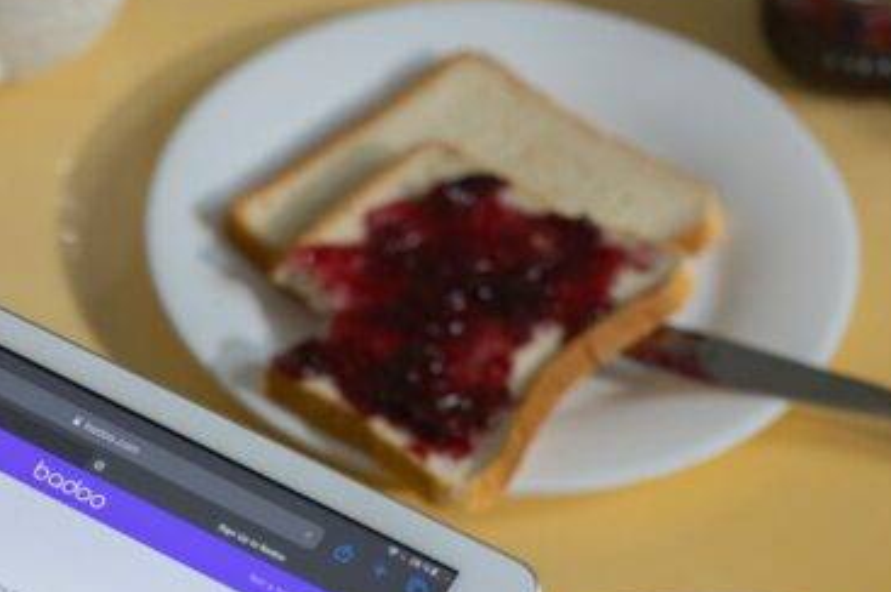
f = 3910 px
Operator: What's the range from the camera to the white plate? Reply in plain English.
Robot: The white plate lies at roughly 120.7 centimeters from the camera.
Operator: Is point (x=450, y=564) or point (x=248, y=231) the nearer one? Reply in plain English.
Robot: Between point (x=450, y=564) and point (x=248, y=231), the one that comes first in depth is point (x=450, y=564).
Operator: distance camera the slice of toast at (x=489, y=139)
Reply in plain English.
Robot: The camera sees the slice of toast at (x=489, y=139) at a depth of 118.1 centimeters.
